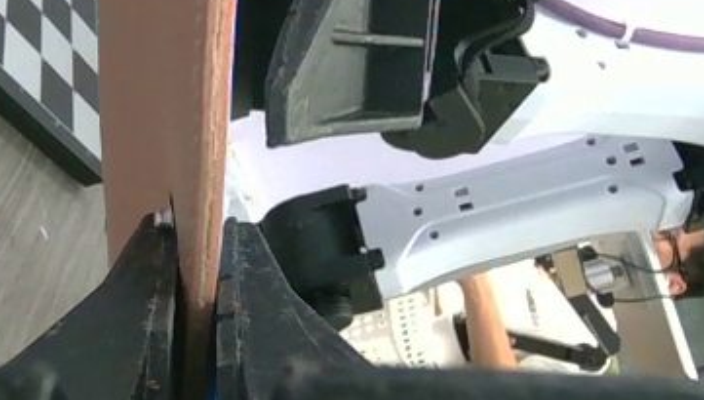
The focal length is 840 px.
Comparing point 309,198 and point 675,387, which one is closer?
point 675,387

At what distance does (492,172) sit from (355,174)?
35.7cm

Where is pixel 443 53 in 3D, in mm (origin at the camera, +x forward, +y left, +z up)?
(352, -36, 60)

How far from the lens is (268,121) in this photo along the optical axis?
17.9 cm

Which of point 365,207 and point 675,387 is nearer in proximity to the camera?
point 675,387

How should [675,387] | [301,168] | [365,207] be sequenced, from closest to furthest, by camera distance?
[675,387], [365,207], [301,168]

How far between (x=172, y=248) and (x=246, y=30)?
12.3 centimetres

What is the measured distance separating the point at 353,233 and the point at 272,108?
37.8 cm

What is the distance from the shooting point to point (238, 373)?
0.080 meters

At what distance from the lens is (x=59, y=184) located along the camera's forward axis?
0.488 m

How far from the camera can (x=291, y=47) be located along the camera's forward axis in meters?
0.182

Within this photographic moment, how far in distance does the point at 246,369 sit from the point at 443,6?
0.291 metres

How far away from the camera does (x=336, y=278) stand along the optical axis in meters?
0.542

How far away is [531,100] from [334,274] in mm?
191

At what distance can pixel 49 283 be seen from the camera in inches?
17.40

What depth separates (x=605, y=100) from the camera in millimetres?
431

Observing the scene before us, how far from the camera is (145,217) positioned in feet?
0.446

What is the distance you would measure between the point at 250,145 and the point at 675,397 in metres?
0.854

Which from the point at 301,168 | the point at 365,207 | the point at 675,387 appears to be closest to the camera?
the point at 675,387

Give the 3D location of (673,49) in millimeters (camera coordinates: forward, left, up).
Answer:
(448, -158, 76)

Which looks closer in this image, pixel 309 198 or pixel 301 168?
pixel 309 198

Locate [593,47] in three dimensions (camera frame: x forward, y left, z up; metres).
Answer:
(0.420, -0.113, 0.073)

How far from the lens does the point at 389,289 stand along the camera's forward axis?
0.548 meters
